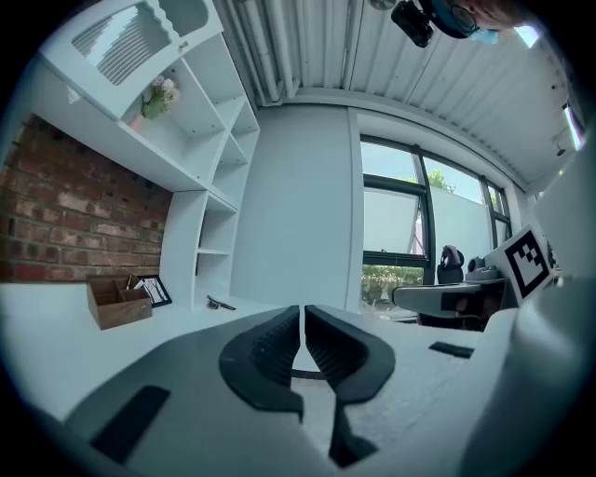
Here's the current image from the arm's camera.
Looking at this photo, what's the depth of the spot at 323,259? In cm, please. 104.0 centimeters
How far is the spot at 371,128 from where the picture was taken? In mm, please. 1397 millimeters
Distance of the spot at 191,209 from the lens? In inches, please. 20.1 inches
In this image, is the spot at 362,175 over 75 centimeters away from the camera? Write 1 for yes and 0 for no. 1
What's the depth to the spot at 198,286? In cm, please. 73.9 centimeters
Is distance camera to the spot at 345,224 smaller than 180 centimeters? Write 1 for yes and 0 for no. 1
